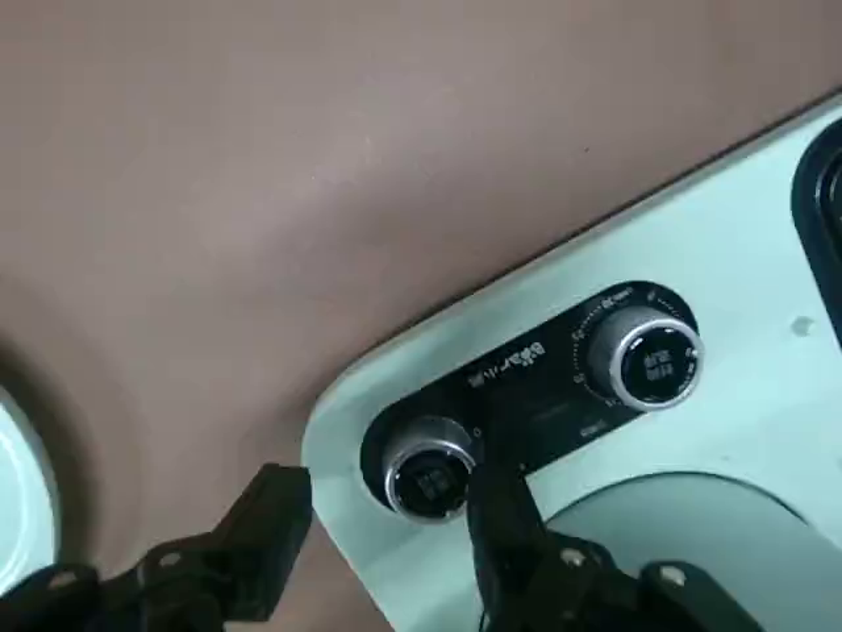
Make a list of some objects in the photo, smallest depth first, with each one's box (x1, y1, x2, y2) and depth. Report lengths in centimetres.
- white kitchen appliance: [303, 96, 842, 632], 16.7 cm
- white plate: [0, 388, 61, 594], 22.9 cm

